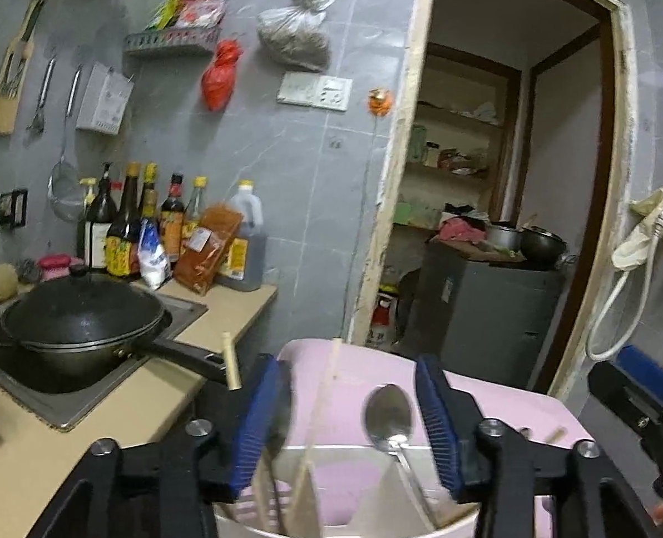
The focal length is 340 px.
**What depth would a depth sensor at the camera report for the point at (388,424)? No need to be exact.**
~184 millimeters

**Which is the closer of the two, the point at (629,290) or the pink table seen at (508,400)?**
the pink table seen at (508,400)

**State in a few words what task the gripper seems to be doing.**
Handling utensils in a holder

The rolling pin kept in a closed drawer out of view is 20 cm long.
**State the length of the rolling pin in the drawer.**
20 cm

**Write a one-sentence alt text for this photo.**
A two-jawed gripper reaches over a white utensil holder in a kitchen with a covered pan and sauce bottles on the counter.

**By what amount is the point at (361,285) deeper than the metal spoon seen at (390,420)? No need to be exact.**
~677 millimeters

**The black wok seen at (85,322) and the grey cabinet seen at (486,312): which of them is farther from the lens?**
the grey cabinet

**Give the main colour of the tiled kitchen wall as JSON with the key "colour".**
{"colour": "grey"}

